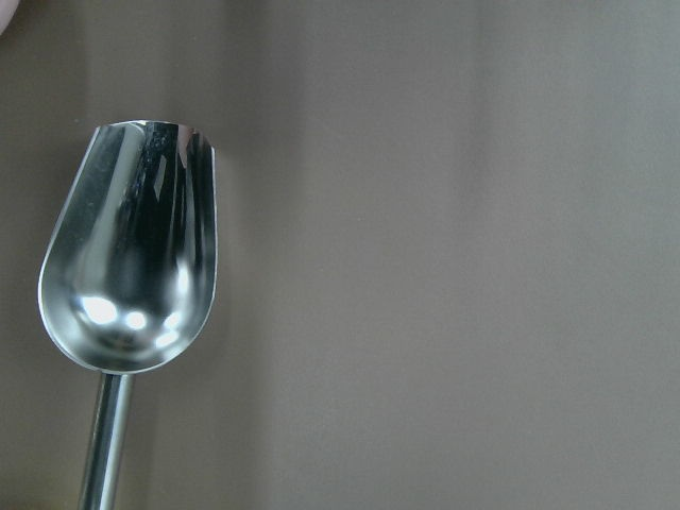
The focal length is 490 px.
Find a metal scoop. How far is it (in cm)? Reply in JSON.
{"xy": [125, 287], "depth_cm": 27.3}
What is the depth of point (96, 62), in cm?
29.9
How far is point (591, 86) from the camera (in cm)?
30.0
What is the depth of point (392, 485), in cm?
32.9
